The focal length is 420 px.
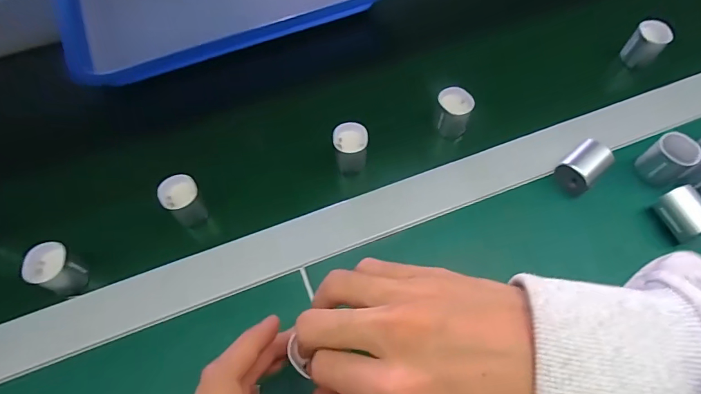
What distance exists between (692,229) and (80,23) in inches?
22.30

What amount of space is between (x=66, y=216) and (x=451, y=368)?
1542mm

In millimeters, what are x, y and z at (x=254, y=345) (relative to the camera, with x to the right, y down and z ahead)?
(-46, 71, 202)

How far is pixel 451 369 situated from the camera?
16.3 centimetres

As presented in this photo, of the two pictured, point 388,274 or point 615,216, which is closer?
point 388,274

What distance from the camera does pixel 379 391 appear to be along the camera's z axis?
0.535 feet

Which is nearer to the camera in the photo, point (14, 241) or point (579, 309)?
point (579, 309)

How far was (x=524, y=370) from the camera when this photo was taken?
160mm

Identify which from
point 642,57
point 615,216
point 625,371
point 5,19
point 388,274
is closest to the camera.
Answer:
point 625,371

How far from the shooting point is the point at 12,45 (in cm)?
113.6

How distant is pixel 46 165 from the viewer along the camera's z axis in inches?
48.91

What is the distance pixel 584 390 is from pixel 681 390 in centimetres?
3.4

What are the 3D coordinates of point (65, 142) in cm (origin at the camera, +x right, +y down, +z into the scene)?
(-87.9, -16.7, 130.0)

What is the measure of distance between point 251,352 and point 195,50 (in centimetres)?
33.0

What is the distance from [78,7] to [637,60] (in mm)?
561

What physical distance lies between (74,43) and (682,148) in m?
0.543

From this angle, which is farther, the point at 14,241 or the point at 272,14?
the point at 14,241

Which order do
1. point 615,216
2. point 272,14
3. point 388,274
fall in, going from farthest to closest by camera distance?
point 272,14 > point 615,216 > point 388,274

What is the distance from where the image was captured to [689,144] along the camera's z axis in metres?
0.332

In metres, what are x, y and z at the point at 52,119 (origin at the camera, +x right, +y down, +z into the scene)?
(-0.889, -0.230, 1.258)

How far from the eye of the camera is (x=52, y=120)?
1.260 m

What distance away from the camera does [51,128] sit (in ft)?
4.125

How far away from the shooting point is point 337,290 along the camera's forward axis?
0.688ft
